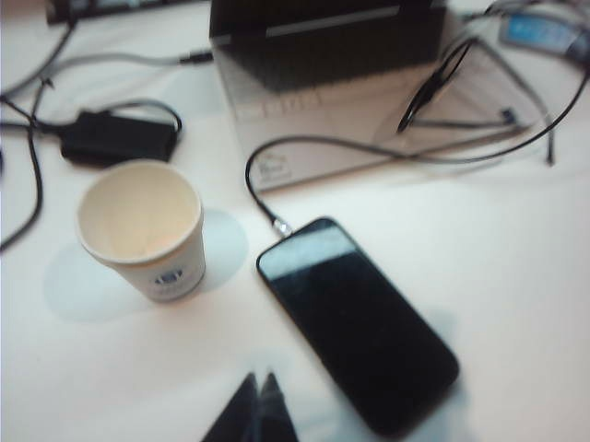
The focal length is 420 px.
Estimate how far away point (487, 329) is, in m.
0.327
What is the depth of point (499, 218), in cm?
37.8
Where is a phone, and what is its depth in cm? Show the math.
Location: (388, 361)
Edges: (293, 233), (425, 410)
Size in the image = √((425 − 293)² + (410 − 233)²) = 221 px
True size ≈ 16.5 cm
Depth = focal length × true size / size in the image = 420 × 16.5 / 221 = 31.4 cm
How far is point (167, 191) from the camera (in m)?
0.279
